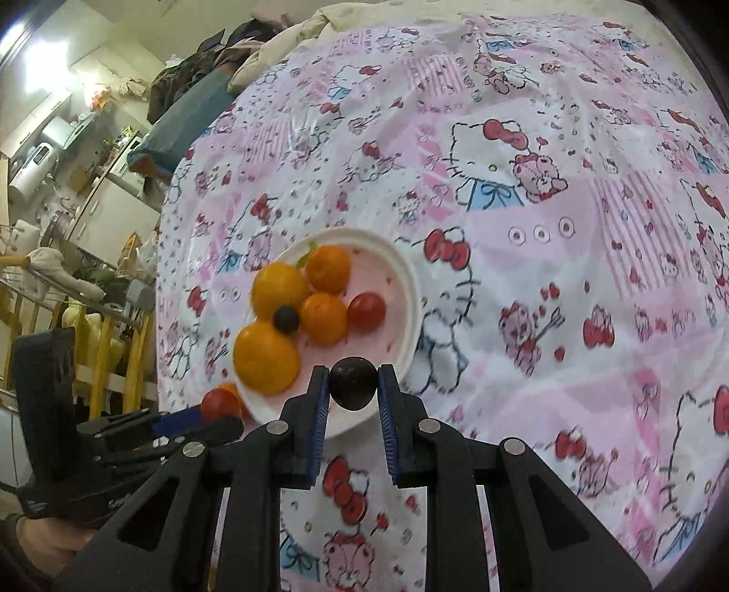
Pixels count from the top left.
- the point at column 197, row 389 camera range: 0.301 meters
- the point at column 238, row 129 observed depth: 0.451 meters
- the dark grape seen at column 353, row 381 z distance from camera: 0.116 meters
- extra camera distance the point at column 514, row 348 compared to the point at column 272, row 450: 0.107 meters
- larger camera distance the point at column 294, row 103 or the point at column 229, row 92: the point at column 229, row 92
